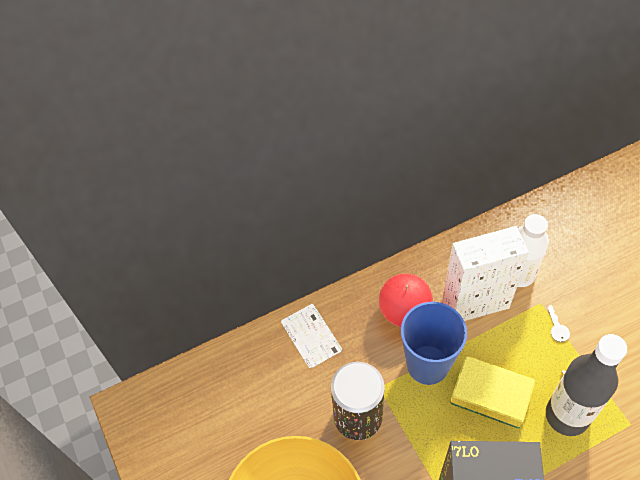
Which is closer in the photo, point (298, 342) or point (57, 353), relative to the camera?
point (298, 342)

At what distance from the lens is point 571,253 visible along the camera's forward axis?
48.56 inches

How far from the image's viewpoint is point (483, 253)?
105.2 cm

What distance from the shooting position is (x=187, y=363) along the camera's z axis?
1.173m

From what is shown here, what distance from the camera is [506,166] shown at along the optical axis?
5.988ft

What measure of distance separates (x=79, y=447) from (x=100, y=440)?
48mm

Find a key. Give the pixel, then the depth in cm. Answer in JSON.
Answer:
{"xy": [558, 328], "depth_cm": 116.9}

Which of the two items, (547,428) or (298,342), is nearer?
(547,428)

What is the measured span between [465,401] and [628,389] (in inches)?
9.01

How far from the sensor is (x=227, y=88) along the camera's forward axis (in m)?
1.209

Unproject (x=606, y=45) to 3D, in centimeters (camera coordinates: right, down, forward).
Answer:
(55.8, -37.9, 161.1)

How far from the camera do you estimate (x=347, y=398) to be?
100.9cm

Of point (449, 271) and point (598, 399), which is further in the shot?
point (449, 271)

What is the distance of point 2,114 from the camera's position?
1.053 metres

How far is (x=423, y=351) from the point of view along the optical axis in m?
1.161

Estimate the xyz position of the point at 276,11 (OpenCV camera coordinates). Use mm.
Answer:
(-60, -313, 1132)

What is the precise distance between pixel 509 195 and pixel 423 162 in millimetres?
396

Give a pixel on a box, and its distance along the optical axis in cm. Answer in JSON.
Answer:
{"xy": [485, 273], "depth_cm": 106.8}

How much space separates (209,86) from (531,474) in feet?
2.227
